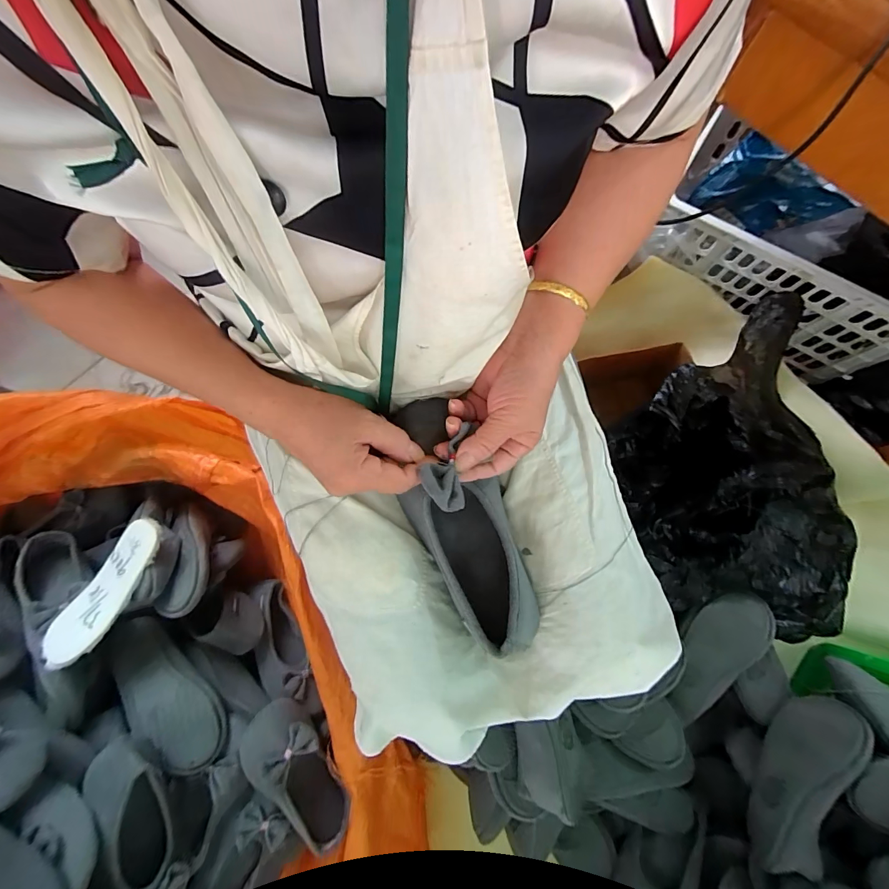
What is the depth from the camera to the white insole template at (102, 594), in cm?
54.6
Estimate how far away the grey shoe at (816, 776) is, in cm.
52.9
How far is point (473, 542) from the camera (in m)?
0.305
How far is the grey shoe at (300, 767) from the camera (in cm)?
58.0
